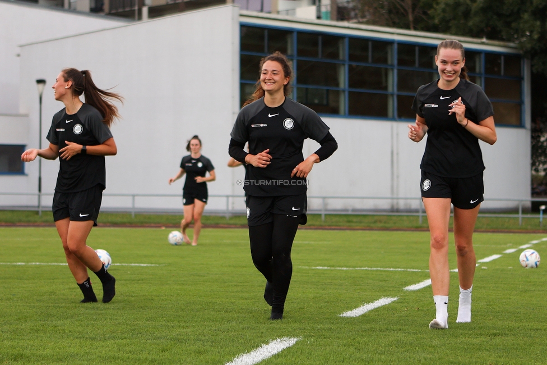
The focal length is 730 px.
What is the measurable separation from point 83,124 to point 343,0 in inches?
1459

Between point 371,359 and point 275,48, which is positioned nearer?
point 371,359

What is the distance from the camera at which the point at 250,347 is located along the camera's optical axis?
490 centimetres

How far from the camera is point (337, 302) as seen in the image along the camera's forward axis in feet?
23.7

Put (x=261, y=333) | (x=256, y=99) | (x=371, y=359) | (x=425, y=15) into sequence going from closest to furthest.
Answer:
1. (x=371, y=359)
2. (x=261, y=333)
3. (x=256, y=99)
4. (x=425, y=15)

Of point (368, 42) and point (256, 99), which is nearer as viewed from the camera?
point (256, 99)

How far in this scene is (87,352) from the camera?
4758mm

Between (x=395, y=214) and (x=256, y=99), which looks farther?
(x=395, y=214)

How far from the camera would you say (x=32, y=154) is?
679 centimetres

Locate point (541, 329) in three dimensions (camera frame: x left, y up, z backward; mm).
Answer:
(-2084, -1146, -5703)

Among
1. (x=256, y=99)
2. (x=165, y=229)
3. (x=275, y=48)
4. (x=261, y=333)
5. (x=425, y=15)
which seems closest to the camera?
(x=261, y=333)

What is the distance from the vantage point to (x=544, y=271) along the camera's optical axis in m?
10.4

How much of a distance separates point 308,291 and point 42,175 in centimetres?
2900

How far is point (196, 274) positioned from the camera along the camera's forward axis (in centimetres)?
969

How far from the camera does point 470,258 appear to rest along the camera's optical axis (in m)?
6.09

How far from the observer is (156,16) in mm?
50000

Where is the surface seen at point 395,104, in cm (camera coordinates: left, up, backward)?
(-550, 349, -3291)

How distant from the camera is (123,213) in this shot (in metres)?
28.0

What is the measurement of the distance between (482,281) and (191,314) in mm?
4360

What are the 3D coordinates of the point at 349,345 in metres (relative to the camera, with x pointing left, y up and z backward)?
(-0.52, -1.11, -5.01)

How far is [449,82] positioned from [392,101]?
27520 mm

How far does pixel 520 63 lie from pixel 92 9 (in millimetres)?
29573

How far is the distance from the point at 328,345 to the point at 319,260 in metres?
7.01
